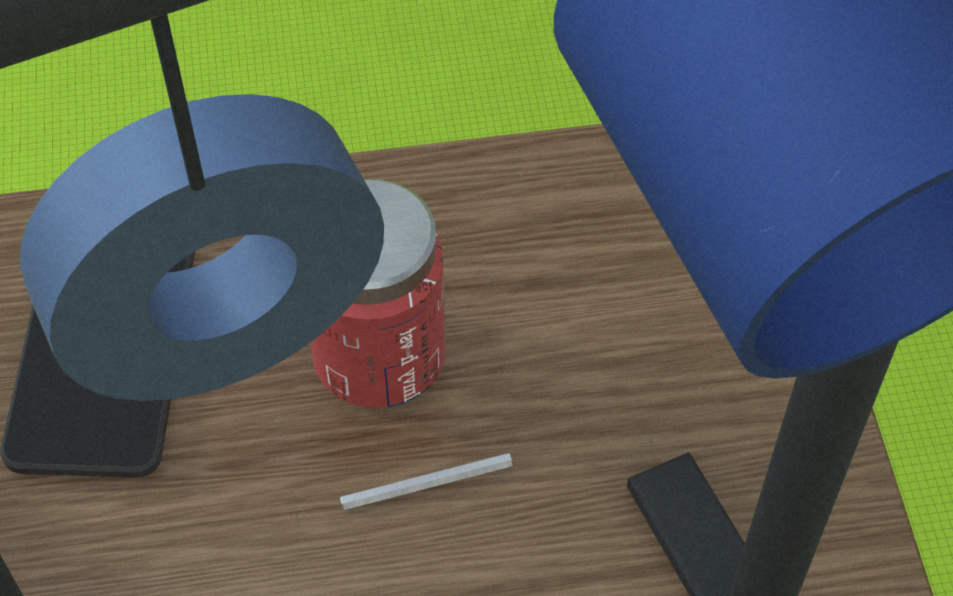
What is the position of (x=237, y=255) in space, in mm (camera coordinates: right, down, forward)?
(-51, -9, 358)

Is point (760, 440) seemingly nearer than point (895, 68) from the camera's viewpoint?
No

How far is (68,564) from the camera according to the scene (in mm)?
700

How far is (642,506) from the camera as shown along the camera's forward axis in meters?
0.707

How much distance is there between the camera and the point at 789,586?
2.016 feet

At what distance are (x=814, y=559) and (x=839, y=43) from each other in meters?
0.458

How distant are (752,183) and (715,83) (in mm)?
19

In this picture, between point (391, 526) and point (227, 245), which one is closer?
point (391, 526)

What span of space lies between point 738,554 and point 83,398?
0.960 feet

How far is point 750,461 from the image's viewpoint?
0.726 metres

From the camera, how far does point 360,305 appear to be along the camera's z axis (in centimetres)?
67.3

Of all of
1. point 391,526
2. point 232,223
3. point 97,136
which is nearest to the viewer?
point 232,223

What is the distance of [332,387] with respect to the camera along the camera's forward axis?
0.733 meters

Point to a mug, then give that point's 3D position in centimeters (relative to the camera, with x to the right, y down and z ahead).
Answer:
(786, 159), at (5.1, -2.3, 27.4)

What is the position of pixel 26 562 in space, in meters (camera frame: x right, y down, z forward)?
(-0.190, 0.111, 0.700)

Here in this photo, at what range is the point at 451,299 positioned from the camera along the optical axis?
774mm

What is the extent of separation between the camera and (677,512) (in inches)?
27.54
